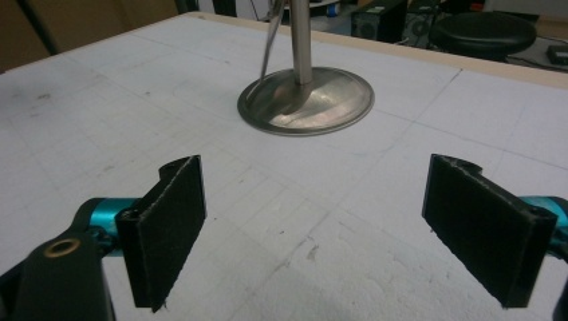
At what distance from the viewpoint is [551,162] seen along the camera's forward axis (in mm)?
207

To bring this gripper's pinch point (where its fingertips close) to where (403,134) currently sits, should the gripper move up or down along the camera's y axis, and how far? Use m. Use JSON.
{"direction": "up", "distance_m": 0.029}

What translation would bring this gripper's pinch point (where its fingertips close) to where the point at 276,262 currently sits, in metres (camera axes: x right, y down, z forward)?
(-0.013, 0.054, 0.059)

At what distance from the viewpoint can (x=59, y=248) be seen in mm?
61

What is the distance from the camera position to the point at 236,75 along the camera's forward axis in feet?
1.255

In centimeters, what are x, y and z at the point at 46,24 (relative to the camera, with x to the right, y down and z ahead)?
(-98.6, -56.4, 120.2)

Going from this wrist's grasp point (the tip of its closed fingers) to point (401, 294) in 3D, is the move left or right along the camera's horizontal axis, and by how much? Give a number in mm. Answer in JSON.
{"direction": "right", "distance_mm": 52}

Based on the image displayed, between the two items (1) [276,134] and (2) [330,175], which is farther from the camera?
(1) [276,134]

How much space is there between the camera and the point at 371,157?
0.760ft

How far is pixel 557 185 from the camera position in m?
0.191

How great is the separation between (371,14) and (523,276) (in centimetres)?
164.4

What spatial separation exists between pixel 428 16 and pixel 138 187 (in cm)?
161.6

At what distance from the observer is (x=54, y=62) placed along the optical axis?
51.3 centimetres

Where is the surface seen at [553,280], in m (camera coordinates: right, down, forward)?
(0.137, 0.061, 0.147)

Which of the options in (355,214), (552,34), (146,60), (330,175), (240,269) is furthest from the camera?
(552,34)

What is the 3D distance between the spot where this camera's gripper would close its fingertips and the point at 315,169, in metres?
0.118

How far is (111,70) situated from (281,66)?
0.273 meters

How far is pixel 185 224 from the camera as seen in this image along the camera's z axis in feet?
0.297

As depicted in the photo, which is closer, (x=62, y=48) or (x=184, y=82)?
(x=184, y=82)

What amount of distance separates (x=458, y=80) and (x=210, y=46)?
370 millimetres

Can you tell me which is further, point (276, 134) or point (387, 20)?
point (387, 20)

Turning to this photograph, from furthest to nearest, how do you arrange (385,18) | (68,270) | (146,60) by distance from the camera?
(385,18), (146,60), (68,270)

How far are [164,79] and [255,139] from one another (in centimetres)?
21.1

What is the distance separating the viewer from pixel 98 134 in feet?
1.005

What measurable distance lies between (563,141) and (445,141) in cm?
8.3

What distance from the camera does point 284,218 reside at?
0.195 metres

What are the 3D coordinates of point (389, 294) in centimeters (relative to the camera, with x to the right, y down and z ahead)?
(5.5, 7.0, 15.0)
